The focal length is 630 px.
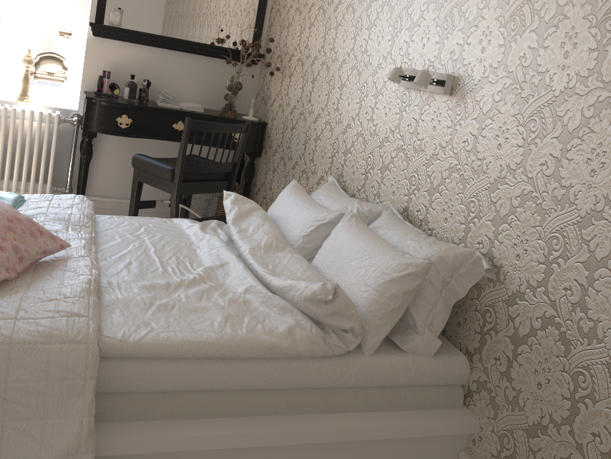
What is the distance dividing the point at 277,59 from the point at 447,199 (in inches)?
82.5

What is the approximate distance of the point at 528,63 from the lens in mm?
1807

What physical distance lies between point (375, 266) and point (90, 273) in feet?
2.70

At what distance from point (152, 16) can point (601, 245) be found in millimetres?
3166

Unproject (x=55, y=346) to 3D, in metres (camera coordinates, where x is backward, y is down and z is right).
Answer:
(-1.45, 0.26, -0.56)

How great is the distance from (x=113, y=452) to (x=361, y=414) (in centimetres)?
68

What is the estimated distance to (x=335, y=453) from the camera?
71.8 inches

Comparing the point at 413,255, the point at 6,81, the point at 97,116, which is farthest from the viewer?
the point at 6,81

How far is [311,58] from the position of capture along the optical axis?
3.36m

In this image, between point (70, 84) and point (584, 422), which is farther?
point (70, 84)

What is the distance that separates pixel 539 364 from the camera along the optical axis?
1723 mm

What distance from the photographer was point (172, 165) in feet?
10.7

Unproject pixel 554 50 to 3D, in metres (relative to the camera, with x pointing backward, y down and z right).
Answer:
(-1.71, -0.49, 0.69)

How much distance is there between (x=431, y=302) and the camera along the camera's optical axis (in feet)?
6.36

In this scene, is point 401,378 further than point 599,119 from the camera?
Yes

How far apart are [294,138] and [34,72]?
5.90 ft

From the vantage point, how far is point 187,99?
409cm

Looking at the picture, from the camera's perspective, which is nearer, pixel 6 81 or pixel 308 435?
pixel 308 435

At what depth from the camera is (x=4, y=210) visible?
178cm

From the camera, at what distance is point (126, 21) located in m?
3.81

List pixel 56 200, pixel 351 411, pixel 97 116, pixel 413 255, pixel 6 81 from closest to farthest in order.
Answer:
pixel 351 411 → pixel 413 255 → pixel 56 200 → pixel 97 116 → pixel 6 81

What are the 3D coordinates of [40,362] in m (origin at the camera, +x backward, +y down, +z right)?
(-1.43, 0.29, -0.59)

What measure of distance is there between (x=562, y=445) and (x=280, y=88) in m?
2.68
